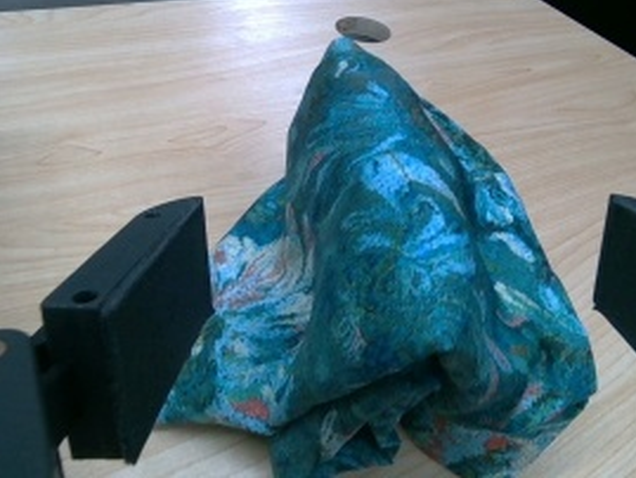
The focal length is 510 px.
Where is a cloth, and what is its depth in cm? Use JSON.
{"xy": [391, 266], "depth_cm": 12.7}
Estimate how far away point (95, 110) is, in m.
0.310
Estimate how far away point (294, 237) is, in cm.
19.4
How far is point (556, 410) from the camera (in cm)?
15.8
